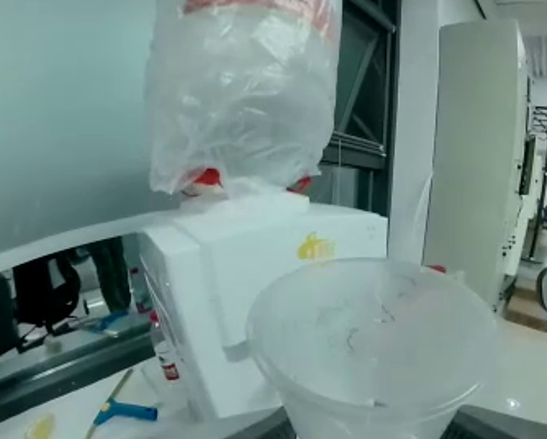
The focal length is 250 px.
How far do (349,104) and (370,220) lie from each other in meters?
1.378

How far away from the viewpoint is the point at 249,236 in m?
0.228

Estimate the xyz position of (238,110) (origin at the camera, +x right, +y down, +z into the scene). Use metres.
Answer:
(-0.039, -0.111, 0.267)

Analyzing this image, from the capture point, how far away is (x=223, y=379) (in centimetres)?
22.3

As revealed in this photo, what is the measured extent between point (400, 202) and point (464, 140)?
1.608 feet

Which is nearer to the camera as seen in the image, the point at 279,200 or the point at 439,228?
the point at 279,200

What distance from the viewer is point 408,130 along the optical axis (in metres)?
1.254

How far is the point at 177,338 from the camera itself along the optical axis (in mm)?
243

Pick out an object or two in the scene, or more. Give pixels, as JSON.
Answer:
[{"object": "white water dispenser", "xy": [254, 302]}, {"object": "clear plastic cup", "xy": [366, 357]}]

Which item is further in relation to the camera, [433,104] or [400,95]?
[400,95]

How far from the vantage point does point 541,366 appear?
64.2 centimetres

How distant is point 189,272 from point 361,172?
4.831ft

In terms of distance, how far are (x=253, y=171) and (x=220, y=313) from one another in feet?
0.530

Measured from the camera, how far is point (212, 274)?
8.31 inches

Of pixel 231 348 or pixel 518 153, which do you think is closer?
pixel 231 348

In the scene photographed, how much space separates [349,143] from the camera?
1.196 metres

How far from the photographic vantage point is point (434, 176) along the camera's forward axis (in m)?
1.139

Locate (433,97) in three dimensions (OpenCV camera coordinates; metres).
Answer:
(0.772, -0.704, 1.121)
